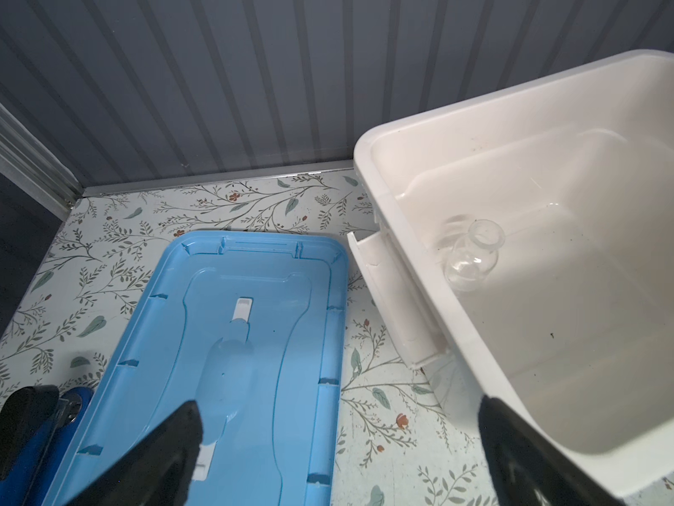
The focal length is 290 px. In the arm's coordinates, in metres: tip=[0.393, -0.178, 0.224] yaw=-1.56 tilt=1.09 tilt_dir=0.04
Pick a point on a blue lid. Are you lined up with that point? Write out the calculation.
Blue lid: pixel (257, 367)
Going straight down, the gripper lands at: (350, 451)
Error right in the image ≈ -0.097 m
Error up in the image ≈ 0.071 m
Image right, in the arm's axes = (cos(yaw), sin(yaw)) = (cos(-1.56), sin(-1.56)) = (0.011, -1.000)
Image up, in the arm's axes = (-sin(yaw), cos(yaw)) = (1.000, 0.011)
Move = error right × image right + error up × image up = -0.097 × (0.011, -1.000) + 0.071 × (1.000, 0.011) = (0.070, 0.098) m
Goal = tip + move = (0.393, -0.178) + (0.070, 0.098) = (0.463, -0.080) m
Distance to move = √(0.070² + 0.098²) = 0.120 m
Lined up (within 0.02 m)? 0.120 ≥ 0.02, so no
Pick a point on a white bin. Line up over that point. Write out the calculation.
White bin: pixel (597, 158)
Going straight down, the gripper lands at: (350, 451)
Error right in the image ≈ 0.294 m
Error up in the image ≈ 0.256 m
Image right, in the arm's axes = (cos(yaw), sin(yaw)) = (cos(-1.56), sin(-1.56)) = (0.011, -1.000)
Image up, in the arm's axes = (-sin(yaw), cos(yaw)) = (1.000, 0.011)
Move = error right × image right + error up × image up = 0.294 × (0.011, -1.000) + 0.256 × (1.000, 0.011) = (0.259, -0.291) m
Goal = tip + move = (0.393, -0.178) + (0.259, -0.291) = (0.652, -0.469) m
Distance to move = √(0.259² + (-0.291)²) = 0.390 m
Lined up before the move (within 0.02 m)? 0.390 ≥ 0.02, so no
